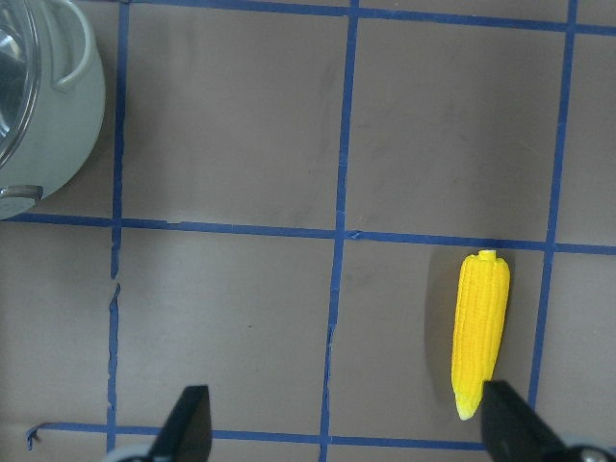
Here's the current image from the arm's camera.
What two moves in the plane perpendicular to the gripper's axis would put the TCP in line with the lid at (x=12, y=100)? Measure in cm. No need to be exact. It's 30 centimetres to the left and 16 centimetres up in the gripper's frame.
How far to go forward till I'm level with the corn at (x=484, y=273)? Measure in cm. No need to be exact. 30 centimetres along the approach axis.
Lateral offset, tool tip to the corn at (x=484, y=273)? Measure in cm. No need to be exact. Best guess: 16 centimetres to the right.
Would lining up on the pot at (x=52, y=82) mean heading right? no
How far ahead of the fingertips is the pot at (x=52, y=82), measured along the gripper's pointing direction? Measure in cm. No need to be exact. 21 centimetres in the pointing direction.
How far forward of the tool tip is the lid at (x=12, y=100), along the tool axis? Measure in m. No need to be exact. 0.29 metres in the pointing direction.
